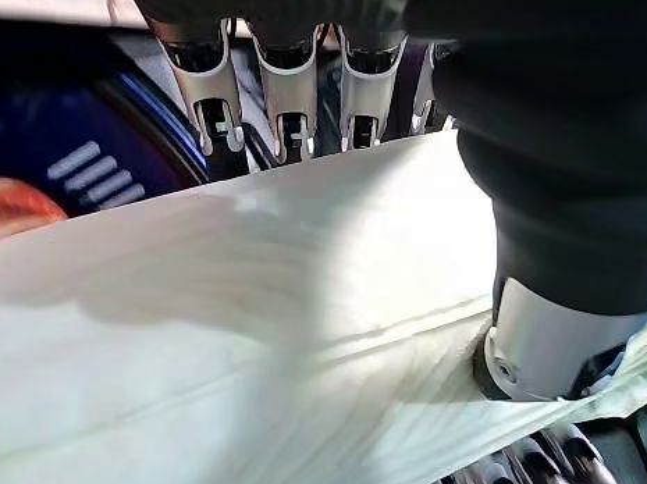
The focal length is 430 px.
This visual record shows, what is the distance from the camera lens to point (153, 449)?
0.082 meters

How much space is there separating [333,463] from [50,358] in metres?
0.064

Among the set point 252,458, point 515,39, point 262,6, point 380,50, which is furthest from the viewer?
point 380,50

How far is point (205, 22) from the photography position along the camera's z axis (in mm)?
97

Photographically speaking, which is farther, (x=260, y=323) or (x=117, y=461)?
(x=260, y=323)

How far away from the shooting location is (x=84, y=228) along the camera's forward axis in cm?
11.8

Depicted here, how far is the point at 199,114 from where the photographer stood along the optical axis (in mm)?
147

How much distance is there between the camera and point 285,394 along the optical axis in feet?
0.317

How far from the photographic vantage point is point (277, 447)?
9.6 cm

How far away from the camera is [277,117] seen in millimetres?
161

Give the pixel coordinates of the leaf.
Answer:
(224,347)

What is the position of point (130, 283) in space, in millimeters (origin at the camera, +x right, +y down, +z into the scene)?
(-46, 10, 105)

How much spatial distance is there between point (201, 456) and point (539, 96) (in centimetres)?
8.8

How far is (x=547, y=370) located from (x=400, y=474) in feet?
0.151

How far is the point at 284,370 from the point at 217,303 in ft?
0.075

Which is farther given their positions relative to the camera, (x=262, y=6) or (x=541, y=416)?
(x=541, y=416)

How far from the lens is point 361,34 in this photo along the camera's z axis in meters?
0.117

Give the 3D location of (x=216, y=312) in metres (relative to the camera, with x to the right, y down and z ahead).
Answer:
(-0.026, 0.017, 0.104)
